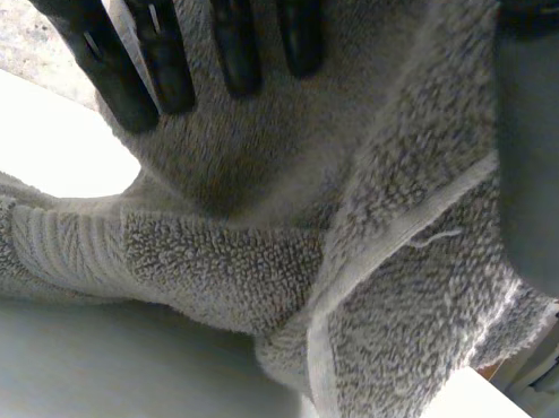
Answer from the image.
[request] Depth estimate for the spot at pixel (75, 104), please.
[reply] Roughly 67.2 centimetres.
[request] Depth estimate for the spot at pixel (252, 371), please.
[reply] Roughly 24.0 centimetres.
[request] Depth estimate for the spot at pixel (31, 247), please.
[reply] Roughly 17.0 centimetres.
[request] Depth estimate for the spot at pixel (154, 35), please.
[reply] Roughly 12.6 centimetres.
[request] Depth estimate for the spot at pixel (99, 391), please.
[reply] Roughly 16.7 centimetres.
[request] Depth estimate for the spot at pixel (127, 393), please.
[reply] Roughly 17.5 centimetres.
